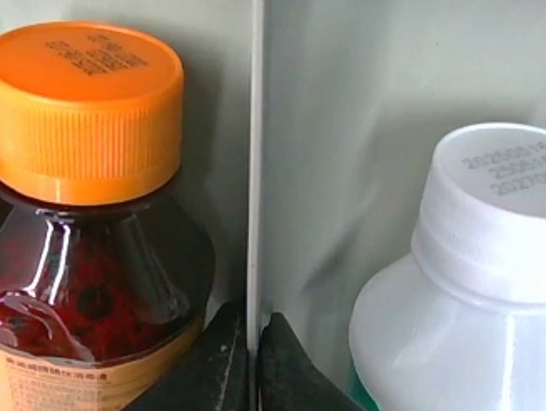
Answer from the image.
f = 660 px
(1) Is the surface at (194,161) further away from the camera than the surface at (2,261)? Write 1 for yes and 0 for no.
Solution: 1
(2) Measure how far the surface at (515,157) and the surface at (194,161) are from each other. In centimeters, please.
Solution: ~5.9cm
(3) How far does the camera sit from the surface at (406,350) (centimeters)?
Solution: Roughly 11.1cm.
(4) I'd like the distance from the camera to the surface at (515,157). In centimeters, please.
Solution: That's 10.7cm.
(5) What depth does the camera see the surface at (438,216) at (centimeters)?
Solution: Its depth is about 10.2cm.
(6) Looking at this photo, what's the depth of the surface at (231,375) (centimeters)?
Solution: It's roughly 10.0cm from the lens.
(7) If you stretched a string from the surface at (2,261) straight to the surface at (406,350), how long would it be (centimeters)?
Solution: I'd say 6.8cm.
